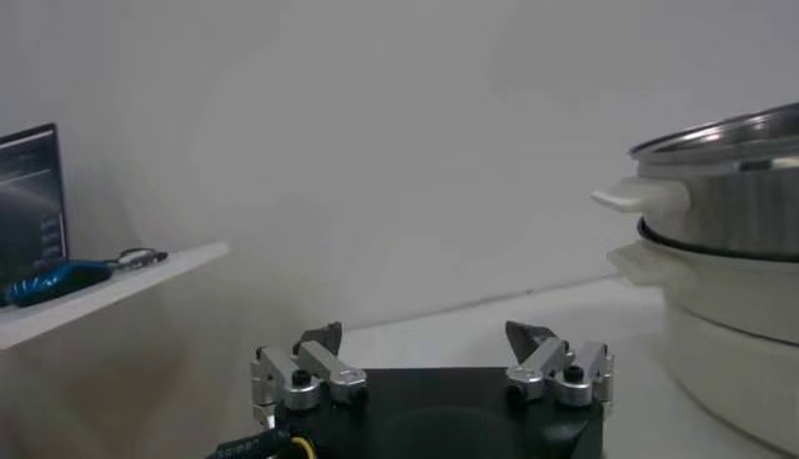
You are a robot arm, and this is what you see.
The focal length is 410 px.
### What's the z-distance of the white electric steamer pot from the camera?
Estimated at 26.3 cm.

